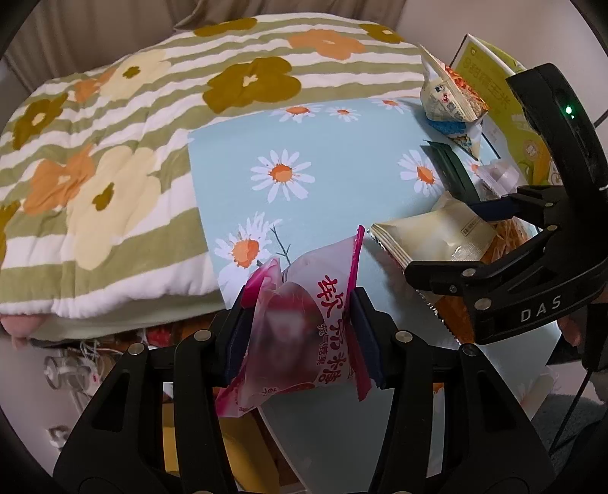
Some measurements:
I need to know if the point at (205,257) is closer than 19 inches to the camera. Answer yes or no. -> Yes
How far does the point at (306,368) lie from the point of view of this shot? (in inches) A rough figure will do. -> About 4 inches
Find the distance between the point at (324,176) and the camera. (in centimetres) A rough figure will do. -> About 20 centimetres
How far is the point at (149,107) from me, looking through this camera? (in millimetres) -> About 457 millimetres
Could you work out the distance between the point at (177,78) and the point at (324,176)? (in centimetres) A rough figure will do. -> About 65 centimetres
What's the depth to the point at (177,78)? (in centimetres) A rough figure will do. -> About 51 centimetres
